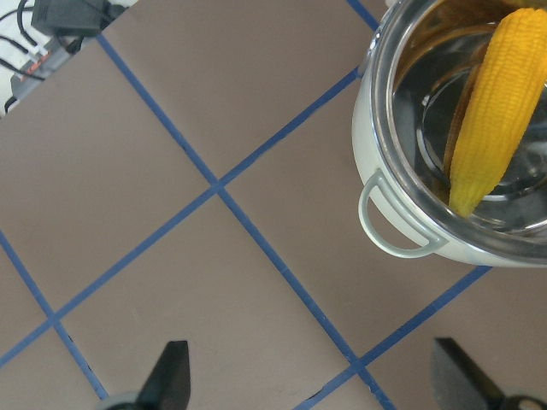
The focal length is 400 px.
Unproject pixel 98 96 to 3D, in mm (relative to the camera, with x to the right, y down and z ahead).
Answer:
(-209, -126, 462)

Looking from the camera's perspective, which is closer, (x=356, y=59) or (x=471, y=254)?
(x=471, y=254)

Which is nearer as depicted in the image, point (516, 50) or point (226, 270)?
point (516, 50)

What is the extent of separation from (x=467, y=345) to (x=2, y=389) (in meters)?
0.51

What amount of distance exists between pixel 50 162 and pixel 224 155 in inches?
8.21

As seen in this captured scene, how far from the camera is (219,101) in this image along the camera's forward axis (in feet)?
1.45

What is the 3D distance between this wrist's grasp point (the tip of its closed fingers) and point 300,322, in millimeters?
259

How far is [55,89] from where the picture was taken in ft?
1.54

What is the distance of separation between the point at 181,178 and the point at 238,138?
77 mm

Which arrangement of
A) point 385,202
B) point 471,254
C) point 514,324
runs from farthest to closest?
point 514,324
point 385,202
point 471,254

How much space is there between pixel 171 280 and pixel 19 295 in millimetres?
184

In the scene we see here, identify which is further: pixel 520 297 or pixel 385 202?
pixel 520 297

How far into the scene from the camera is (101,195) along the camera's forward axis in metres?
0.45

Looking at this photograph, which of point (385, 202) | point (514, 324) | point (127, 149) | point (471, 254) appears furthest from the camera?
point (127, 149)

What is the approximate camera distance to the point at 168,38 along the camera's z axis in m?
0.46

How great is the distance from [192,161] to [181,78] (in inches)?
3.83

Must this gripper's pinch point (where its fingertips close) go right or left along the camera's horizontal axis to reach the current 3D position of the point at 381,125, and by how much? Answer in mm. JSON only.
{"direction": "right", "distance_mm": 63}

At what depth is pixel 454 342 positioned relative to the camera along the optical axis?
0.453 feet

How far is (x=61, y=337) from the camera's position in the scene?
442 mm

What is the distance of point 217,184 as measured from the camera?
1.426 ft

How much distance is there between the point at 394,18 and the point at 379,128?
85 millimetres

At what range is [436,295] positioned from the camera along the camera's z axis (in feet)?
1.30

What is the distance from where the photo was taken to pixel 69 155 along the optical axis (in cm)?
46.0

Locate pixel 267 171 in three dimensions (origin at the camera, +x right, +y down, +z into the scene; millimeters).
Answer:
(-10, -36, 429)

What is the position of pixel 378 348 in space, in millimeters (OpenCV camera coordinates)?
(102, 146, 399)

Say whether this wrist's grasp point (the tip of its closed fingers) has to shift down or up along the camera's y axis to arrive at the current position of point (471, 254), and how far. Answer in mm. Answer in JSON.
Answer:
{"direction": "up", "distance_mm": 22}

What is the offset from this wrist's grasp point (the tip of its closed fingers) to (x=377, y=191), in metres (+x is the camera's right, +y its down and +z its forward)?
(0.070, -0.069, 0.163)
